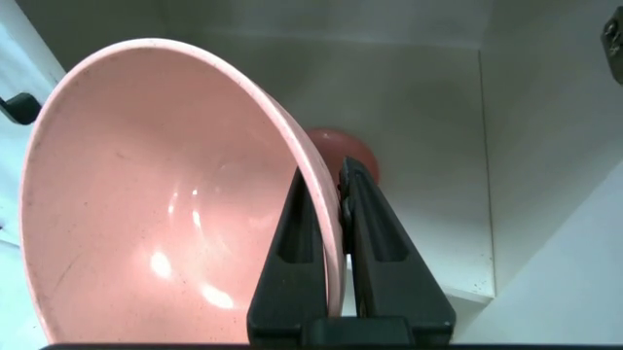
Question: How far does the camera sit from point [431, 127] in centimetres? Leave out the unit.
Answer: 42.7

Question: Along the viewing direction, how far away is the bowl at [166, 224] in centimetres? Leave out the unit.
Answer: 16.8

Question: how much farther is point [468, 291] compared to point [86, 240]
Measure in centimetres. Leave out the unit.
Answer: 13.7

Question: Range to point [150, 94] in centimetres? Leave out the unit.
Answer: 13.6

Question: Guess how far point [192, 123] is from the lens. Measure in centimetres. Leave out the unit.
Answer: 15.2

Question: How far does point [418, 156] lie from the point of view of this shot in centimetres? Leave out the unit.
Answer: 39.8

